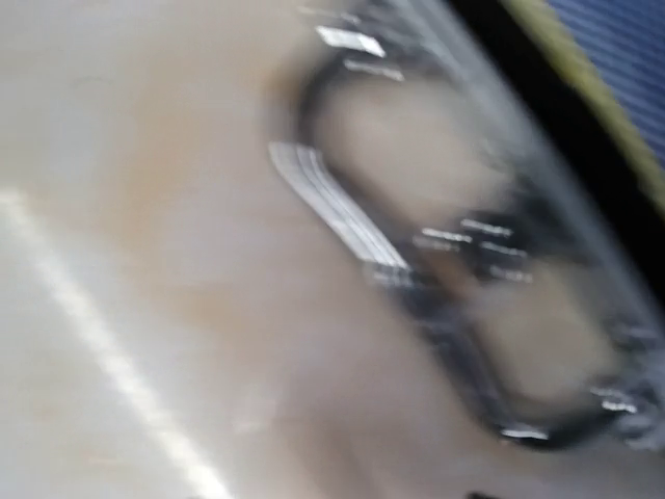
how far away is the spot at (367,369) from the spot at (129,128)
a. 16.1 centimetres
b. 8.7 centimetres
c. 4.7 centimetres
b
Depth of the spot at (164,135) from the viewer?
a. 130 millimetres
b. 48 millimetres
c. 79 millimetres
a
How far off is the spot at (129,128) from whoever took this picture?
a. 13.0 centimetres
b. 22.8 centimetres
a
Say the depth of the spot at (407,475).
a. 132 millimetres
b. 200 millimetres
a
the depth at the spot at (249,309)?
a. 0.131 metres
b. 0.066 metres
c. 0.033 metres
a
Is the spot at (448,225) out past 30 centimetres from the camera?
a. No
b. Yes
a
